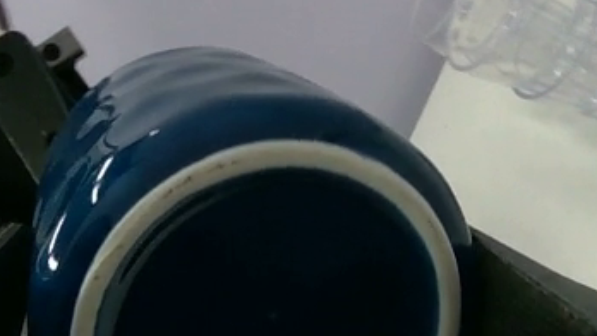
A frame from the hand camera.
distance from fingertips to the dark blue mug: 4.3 cm
